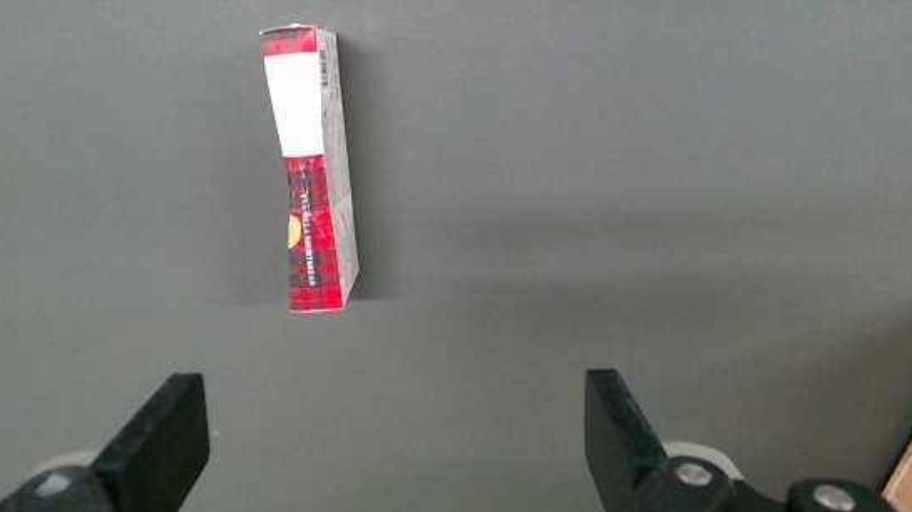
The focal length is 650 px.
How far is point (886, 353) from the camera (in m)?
0.566
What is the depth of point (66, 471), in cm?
10.2
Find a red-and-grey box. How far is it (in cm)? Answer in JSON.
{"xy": [312, 169], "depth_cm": 46.7}
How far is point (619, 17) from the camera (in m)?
0.513
